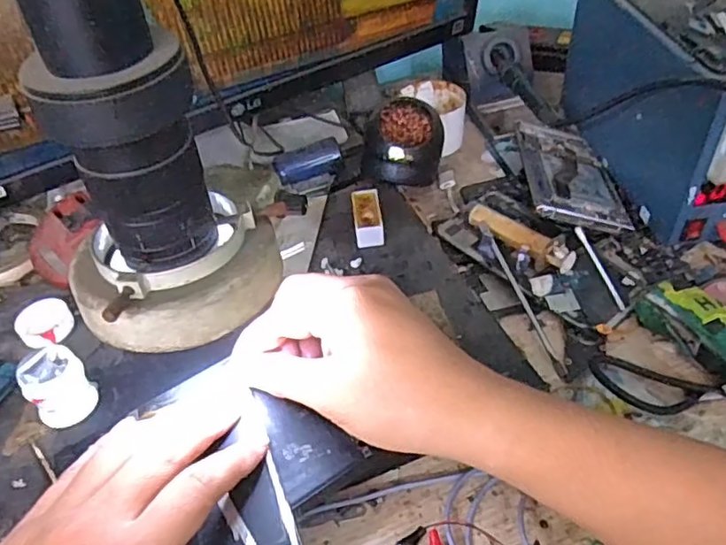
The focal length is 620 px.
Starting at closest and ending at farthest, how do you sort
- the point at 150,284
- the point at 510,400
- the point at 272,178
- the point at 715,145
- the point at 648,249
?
the point at 150,284
the point at 510,400
the point at 272,178
the point at 715,145
the point at 648,249

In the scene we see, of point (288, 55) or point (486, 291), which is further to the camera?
point (288, 55)

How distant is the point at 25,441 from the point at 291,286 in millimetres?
185

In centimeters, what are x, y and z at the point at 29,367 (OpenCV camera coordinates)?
(-19.6, 5.6, 36.7)

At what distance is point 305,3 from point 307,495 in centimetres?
38.0

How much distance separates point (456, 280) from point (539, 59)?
0.392m

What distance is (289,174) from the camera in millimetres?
539

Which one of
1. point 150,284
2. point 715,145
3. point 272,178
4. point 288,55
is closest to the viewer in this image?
point 150,284

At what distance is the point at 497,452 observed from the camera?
0.289 meters

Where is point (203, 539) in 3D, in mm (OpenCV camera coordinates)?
(-77, 129, 301)

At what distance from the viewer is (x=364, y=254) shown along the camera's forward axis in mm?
470

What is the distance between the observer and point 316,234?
489mm

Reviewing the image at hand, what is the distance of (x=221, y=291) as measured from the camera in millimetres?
264

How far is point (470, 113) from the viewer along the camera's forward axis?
0.629 metres

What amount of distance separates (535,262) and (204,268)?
10.37 inches

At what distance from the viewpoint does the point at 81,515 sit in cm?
27.0

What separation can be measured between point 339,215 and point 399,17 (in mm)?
206

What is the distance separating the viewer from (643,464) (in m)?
0.277

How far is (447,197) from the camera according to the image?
0.543 meters

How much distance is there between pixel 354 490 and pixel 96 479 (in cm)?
14.1

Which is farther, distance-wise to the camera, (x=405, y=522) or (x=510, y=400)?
(x=405, y=522)

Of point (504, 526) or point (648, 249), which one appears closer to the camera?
point (504, 526)

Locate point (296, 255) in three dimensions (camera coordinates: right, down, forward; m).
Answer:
(-0.051, -0.013, 0.476)
